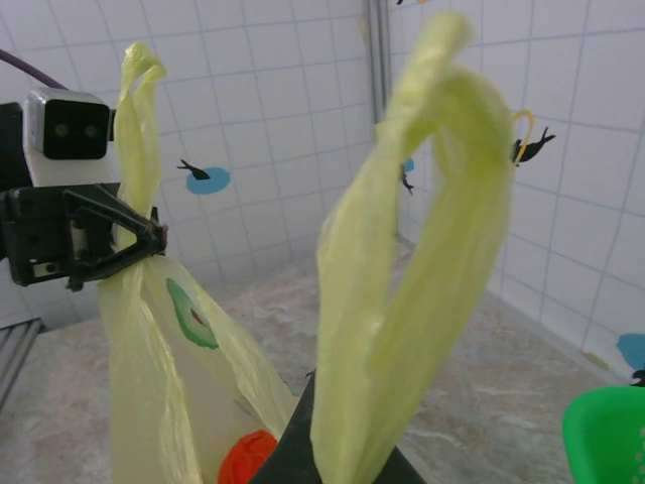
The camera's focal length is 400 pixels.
<question>How far away does the spot at (x=414, y=174) sit from the point where this was shot? Report lengths in millimetres.</question>
<answer>804</answer>
<question>Depth check: is the spot at (x=557, y=290) in front of the spot at (x=175, y=291) from the camera's point of view?</question>
<answer>No.</answer>
<question>distance camera the spot at (x=551, y=45)
Report lengths in millimetres.</question>
<answer>460</answer>
<question>Please estimate how far the spot at (x=297, y=36) lies from the spot at (x=557, y=290). Report lengths in millimetres.</question>
<answer>609</answer>
